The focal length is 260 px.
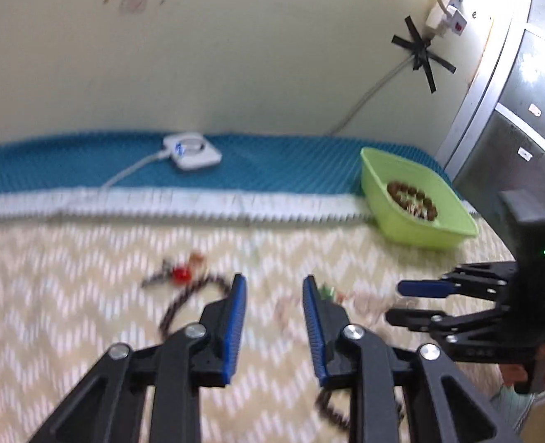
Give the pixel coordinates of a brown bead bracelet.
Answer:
(412, 201)

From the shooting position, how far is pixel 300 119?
413 mm

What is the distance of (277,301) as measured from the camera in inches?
8.03

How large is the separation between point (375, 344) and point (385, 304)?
7.05 inches

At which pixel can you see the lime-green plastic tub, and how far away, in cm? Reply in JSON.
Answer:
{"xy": [452, 236], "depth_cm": 26.2}

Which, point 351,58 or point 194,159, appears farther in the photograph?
point 351,58

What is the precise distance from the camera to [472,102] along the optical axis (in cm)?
46.5

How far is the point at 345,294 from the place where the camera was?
0.732 ft

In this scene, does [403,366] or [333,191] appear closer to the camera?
[403,366]

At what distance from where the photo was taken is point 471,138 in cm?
49.8

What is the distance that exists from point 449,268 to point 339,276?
18.2 centimetres

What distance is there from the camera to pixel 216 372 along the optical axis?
6.4 centimetres

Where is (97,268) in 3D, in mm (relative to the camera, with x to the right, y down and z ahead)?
(-150, 40, 180)

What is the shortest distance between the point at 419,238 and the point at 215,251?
0.24 m

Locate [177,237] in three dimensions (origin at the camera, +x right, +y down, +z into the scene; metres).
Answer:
(-0.089, 0.014, 0.227)

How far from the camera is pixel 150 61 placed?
264mm

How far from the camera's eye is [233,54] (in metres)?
0.30

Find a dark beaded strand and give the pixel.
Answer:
[183, 298]

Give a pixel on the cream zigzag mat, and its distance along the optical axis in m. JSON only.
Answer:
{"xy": [63, 294], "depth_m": 0.150}

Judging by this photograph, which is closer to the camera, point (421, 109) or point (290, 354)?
point (290, 354)

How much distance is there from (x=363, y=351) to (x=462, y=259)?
356mm
